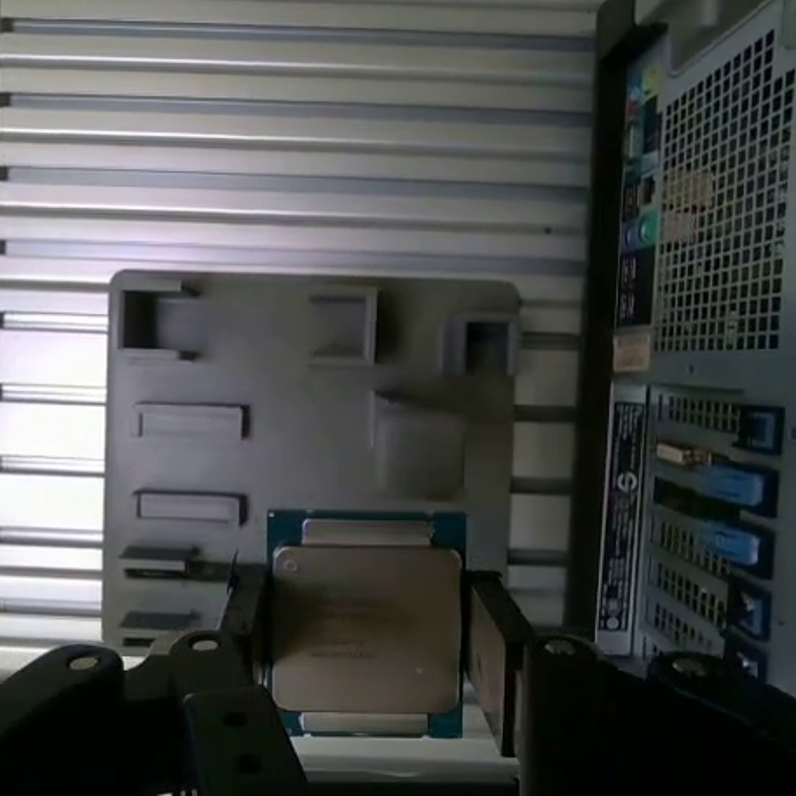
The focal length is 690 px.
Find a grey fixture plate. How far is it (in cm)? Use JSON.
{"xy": [311, 360], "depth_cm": 34.5}
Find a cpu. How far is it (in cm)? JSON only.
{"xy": [367, 629], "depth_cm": 15.5}
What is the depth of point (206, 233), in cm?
37.2
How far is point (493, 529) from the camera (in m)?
0.369
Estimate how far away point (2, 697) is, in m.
0.093
